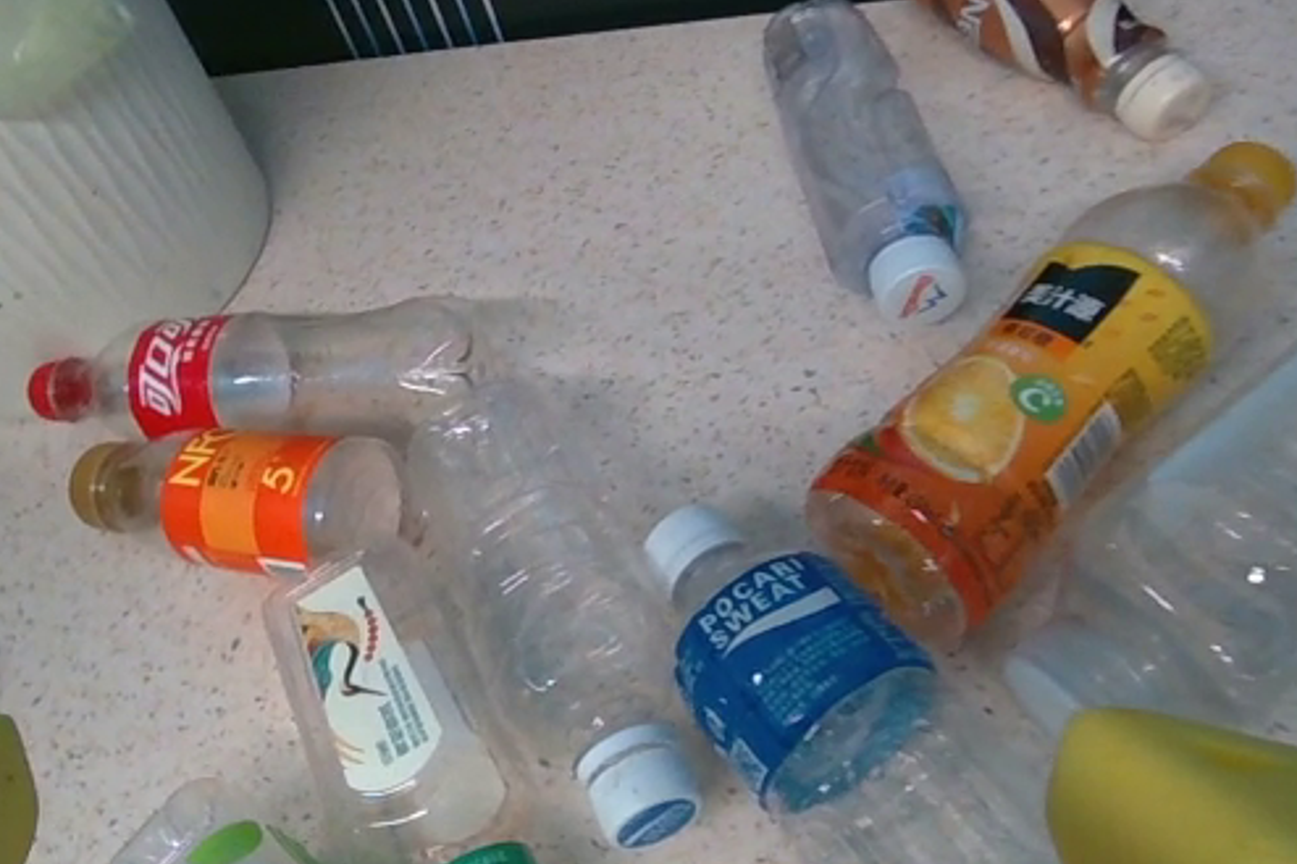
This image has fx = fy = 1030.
Which has less clearance from the photo's top edge, the small bottle at <888, 214> or the orange-label bottle at <993, 450>?
Answer:
the small bottle
If y increases upward from the bottom of the image, is the y of the small bottle at <888, 214> minus the y of the orange-label bottle at <993, 450> negative or positive?
Answer:
positive
If the centre marker had to be moved to sit on the small bottle at <888, 214>, should the marker go right or left?
Answer:
right
